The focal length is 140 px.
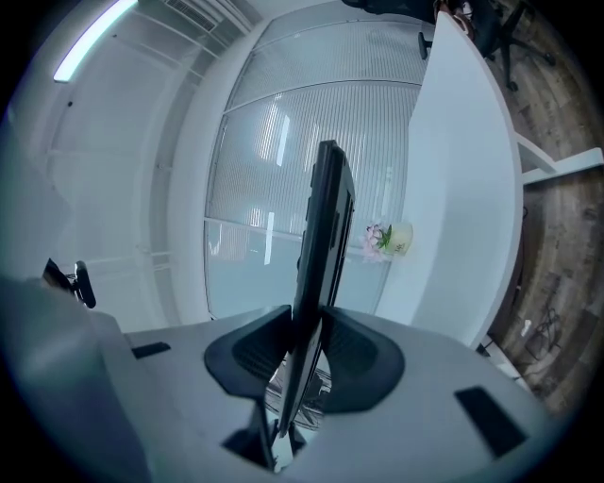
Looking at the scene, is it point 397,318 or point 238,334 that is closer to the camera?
point 238,334

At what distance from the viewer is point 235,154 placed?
3.301 feet

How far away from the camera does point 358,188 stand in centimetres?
68.3

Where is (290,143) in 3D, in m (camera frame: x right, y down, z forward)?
(-0.093, -0.602, 0.805)

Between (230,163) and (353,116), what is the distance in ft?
3.22

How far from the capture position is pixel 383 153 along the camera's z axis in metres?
0.61

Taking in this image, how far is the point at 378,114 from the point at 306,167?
1.714 feet

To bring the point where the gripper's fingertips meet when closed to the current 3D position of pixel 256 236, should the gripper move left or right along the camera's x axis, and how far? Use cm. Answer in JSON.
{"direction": "left", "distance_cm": 33.5}

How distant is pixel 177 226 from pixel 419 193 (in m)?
2.25

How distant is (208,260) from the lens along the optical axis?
4.126ft

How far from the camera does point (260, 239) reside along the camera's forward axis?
961 millimetres

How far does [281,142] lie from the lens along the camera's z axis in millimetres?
828

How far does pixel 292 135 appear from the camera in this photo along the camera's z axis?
31.25 inches

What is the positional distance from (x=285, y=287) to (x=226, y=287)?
669 millimetres

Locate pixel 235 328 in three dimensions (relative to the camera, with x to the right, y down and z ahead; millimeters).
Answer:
(-36, 48, 63)

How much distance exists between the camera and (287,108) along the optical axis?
78.4cm

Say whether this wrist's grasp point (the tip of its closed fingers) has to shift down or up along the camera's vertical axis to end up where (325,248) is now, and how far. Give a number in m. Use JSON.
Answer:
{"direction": "up", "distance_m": 0.047}

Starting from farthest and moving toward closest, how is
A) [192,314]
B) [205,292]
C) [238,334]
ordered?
[192,314], [205,292], [238,334]

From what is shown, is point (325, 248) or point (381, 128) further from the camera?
point (381, 128)

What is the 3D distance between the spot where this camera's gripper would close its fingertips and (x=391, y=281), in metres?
0.63

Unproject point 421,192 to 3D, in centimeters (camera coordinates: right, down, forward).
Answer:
(38.6, -15.1, 38.2)

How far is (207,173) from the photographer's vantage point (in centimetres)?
112.9

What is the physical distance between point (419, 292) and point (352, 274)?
459 mm

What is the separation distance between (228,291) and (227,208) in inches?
29.17

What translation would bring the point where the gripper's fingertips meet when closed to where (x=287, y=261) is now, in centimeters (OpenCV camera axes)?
(-10.3, 9.5, 78.1)

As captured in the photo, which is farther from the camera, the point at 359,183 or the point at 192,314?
the point at 192,314

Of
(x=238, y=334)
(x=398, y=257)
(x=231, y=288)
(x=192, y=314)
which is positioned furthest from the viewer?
(x=192, y=314)
